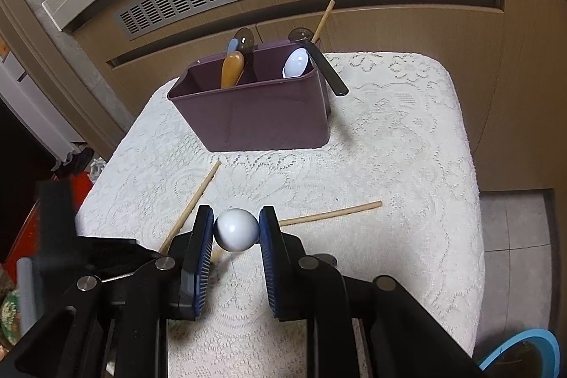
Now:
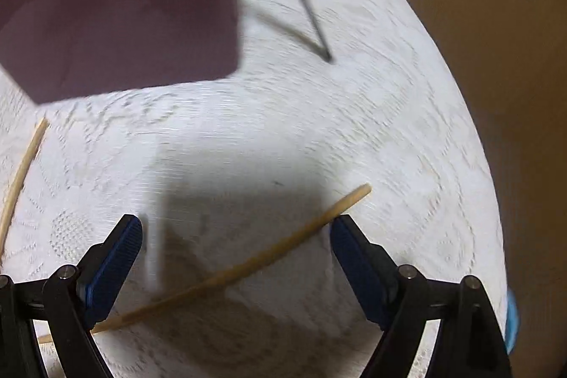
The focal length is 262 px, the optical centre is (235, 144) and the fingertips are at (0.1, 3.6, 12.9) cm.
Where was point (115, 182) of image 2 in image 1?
[261, 194]
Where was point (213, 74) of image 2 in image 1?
[313, 146]
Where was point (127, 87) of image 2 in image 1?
[269, 149]
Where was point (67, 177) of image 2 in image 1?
[234, 191]
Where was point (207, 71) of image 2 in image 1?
[309, 145]
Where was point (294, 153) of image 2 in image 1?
[347, 186]
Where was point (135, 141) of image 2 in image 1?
[273, 176]
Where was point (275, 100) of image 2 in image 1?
[342, 160]
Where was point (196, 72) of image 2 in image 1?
[304, 145]
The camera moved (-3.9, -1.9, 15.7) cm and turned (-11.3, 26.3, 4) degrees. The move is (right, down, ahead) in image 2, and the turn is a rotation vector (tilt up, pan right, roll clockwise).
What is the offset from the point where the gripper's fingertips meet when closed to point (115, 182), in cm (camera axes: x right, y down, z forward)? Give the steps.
Same point in image 1: (261, 194)
Lens distortion: small
With the camera's turn undone = (261, 194) rotated by (11.3, -26.3, -4) degrees = (139, 145)
Parallax in y = 145 - 182 = -37 px
Pixels from centre = 145 - 144 = 1 px
Depth = (focal length * move down - pixels from centre * move ahead) / parallax = (262 * (-1.9) - 1 * 15.7) / (-37) = (-497.8 - 15.7) / (-37) = -513.5 / (-37) = 13.9 cm
Right of the camera: about -6.9 cm
Down from the camera: about 2.2 cm
From the fingertips = (right, down, depth) - fingertips = (-6.9, 2.2, 13.9) - (0.1, 3.6, 12.9) = (-7.0, -1.4, 1.0) cm
Would the fingertips close on that exact spot? no
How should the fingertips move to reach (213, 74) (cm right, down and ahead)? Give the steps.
Same point in image 1: (313, 146)
Lens distortion: too large to triangulate
Depth: about 14.2 cm
Right of the camera = (x - centre x) * depth / focal length = (213 - 235) * 14.2 / 262 = -1.2 cm
Down from the camera = (y - centre y) * depth / focal length = (74 - 144) * 14.2 / 262 = -3.8 cm
From the fingertips = (right, down, depth) - fingertips = (-1.2, -3.8, 14.2) - (0.1, 3.6, 12.9) = (-1.3, -7.4, 1.3) cm
Would the fingertips close on that exact spot? no
